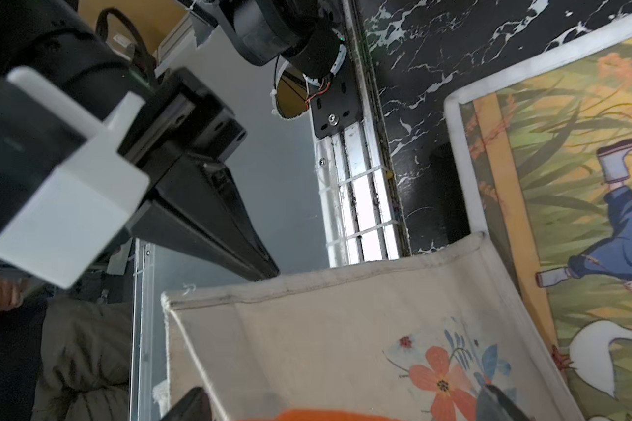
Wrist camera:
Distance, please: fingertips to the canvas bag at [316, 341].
2.6 inches
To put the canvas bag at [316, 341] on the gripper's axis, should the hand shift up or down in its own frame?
down
